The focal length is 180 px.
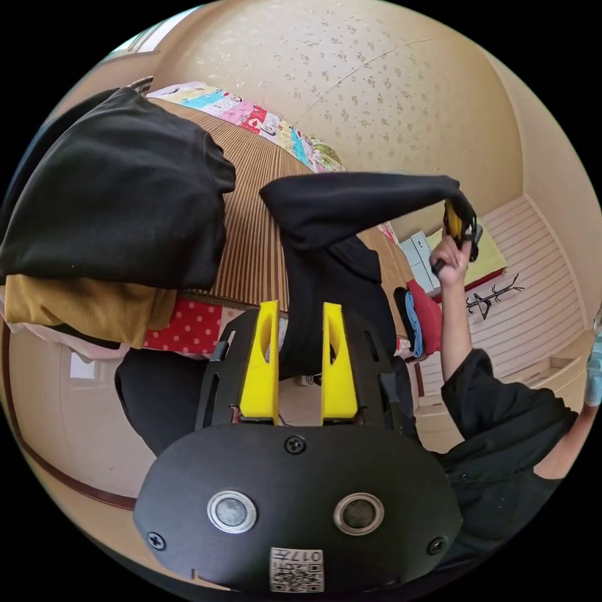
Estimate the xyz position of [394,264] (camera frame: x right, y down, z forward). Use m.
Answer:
(0.619, -0.289, 1.093)

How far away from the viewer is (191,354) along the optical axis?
23.9cm

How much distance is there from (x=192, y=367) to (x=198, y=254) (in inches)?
7.18

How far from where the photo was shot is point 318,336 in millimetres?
359

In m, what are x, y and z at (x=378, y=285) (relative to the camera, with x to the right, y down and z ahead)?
(0.276, -0.081, 0.619)

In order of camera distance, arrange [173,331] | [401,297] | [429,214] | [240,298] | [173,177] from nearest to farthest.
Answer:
1. [173,177]
2. [173,331]
3. [240,298]
4. [401,297]
5. [429,214]

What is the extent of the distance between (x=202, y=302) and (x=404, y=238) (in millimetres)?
2840

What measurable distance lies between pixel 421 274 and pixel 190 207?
2.59 meters

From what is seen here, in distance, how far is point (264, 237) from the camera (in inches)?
14.76

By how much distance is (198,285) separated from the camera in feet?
0.51

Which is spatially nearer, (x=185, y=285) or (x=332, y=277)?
(x=185, y=285)

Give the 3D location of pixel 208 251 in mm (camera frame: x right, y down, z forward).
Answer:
(-95, -56, 158)

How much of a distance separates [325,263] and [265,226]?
177 millimetres

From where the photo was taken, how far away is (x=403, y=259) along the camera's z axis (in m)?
1.35

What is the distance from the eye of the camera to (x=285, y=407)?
912 millimetres

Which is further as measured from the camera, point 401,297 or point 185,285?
point 401,297

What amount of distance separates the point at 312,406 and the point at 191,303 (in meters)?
1.05

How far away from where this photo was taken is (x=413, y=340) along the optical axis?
0.75 meters

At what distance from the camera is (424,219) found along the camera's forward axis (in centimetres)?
194.9

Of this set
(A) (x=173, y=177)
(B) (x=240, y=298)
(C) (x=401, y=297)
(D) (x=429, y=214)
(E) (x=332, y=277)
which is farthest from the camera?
(D) (x=429, y=214)

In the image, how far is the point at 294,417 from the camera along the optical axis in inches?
36.47

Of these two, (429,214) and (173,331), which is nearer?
(173,331)

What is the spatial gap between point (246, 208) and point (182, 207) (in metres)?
0.28
